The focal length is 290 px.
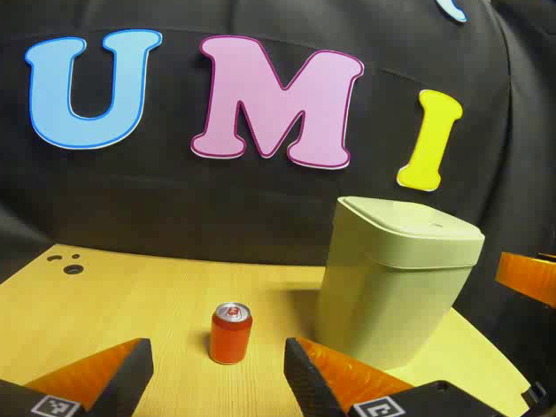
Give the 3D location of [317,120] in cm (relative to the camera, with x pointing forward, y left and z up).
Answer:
(59.2, -9.3, 21.5)

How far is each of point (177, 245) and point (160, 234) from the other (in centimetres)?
5.6

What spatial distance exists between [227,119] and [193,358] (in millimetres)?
524

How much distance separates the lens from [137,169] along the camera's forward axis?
575 millimetres

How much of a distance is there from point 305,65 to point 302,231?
440 mm

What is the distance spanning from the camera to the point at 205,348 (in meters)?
0.413

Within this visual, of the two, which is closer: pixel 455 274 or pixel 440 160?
pixel 455 274

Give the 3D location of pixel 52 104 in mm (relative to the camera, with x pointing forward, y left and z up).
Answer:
(452, 492, 285)

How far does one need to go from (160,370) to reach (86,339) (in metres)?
0.150

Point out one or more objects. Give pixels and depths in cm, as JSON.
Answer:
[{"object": "pop can", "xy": [229, 332], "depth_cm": 36.5}]

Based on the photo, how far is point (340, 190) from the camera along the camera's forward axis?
65.0 cm

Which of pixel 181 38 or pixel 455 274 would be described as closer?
pixel 455 274

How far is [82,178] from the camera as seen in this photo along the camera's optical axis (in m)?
0.551

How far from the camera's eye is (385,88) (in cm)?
56.2

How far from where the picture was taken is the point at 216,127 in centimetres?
56.9

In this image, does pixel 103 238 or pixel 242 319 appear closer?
pixel 242 319

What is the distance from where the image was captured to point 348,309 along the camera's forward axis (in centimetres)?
37.8

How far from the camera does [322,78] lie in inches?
22.03
